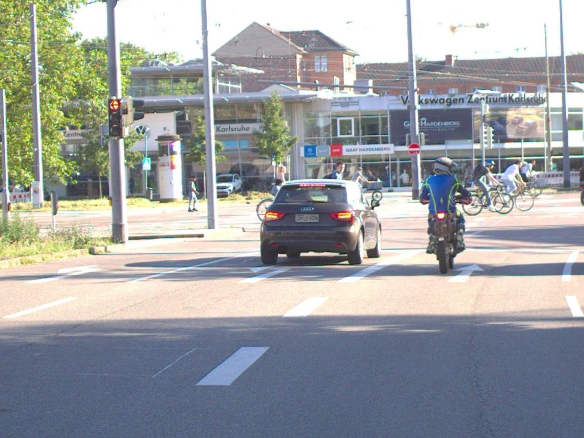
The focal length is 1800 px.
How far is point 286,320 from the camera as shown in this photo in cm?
1882

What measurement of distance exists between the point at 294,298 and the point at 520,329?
4.87 metres

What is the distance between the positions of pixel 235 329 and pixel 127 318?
66.7 inches

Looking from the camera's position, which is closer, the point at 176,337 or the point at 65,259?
the point at 176,337

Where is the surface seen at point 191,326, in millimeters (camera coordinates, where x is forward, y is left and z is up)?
(18326, 1027, -1085)

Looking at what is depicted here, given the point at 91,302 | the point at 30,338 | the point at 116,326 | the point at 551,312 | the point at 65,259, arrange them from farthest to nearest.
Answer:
the point at 65,259
the point at 91,302
the point at 551,312
the point at 116,326
the point at 30,338

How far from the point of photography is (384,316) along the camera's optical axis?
19.4m

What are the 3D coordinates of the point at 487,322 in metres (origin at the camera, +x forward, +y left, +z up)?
(18.58, -2.02, -1.07)

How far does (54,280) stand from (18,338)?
27.9ft

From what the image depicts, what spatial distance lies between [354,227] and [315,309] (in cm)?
938

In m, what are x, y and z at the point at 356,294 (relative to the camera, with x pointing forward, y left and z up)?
(22.79, -0.81, -0.94)

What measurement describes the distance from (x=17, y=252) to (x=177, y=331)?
1354 centimetres

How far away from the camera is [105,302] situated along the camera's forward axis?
21318 millimetres

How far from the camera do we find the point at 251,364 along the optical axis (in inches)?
573

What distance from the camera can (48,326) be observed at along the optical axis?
18297 millimetres

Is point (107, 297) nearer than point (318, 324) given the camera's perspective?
No

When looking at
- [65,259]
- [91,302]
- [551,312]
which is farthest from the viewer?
[65,259]

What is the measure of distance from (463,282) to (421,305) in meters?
3.91

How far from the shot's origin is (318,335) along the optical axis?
17.1m

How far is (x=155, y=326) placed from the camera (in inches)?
718

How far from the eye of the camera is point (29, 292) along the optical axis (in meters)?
23.4

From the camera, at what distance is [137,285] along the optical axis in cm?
2430
